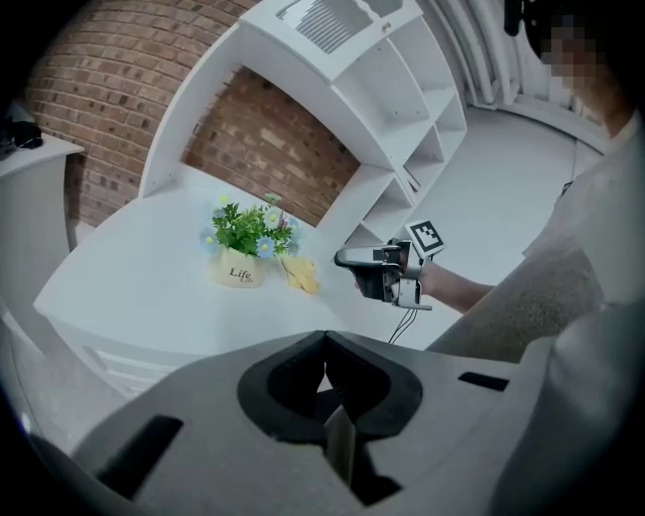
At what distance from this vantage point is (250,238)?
0.769 feet

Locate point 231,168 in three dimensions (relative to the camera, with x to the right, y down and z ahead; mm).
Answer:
(-400, -384, 548)

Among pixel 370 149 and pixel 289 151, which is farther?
pixel 289 151

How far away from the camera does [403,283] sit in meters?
0.231

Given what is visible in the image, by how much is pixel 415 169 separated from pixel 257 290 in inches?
40.54

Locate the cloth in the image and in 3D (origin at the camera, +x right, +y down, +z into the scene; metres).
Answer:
(301,275), at (-0.060, 0.052, 0.419)

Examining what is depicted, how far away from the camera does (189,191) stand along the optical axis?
443 mm

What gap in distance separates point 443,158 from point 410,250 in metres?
0.851

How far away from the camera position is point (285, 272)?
1.467 feet

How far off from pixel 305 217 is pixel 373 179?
1.375ft

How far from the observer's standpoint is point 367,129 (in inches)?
15.86

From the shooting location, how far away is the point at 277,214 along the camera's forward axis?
243 mm

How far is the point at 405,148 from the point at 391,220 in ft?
1.284

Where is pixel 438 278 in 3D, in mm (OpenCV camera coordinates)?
(209, 39, 236)

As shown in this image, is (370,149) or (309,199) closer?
(370,149)

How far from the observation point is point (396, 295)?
0.775 ft

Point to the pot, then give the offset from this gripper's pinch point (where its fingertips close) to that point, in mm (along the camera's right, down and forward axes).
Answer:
[241, 268], offset (-157, -32, 146)

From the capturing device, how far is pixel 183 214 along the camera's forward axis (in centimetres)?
33.4
